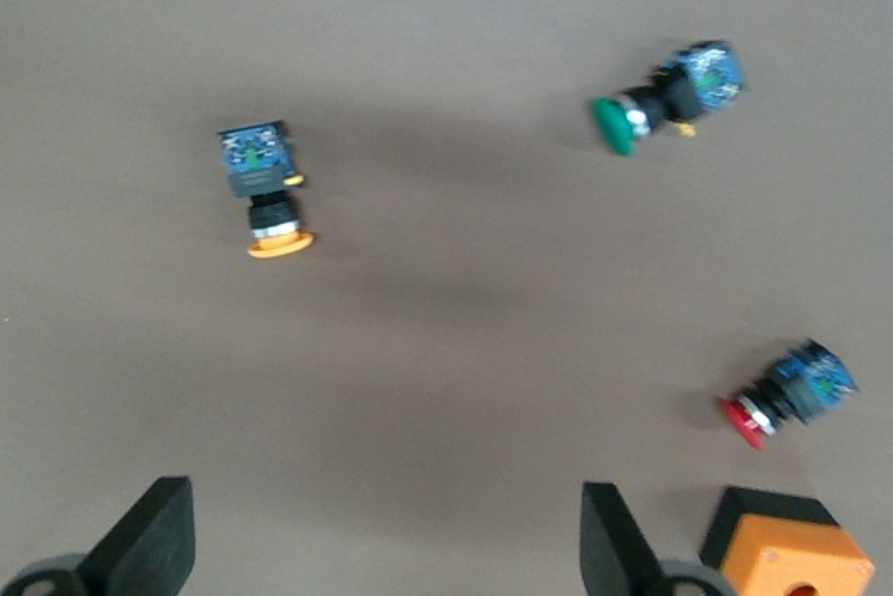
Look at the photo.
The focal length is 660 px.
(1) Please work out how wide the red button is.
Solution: ~4.2 cm
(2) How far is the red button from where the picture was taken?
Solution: ~43.8 cm
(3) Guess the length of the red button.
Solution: ~8.0 cm
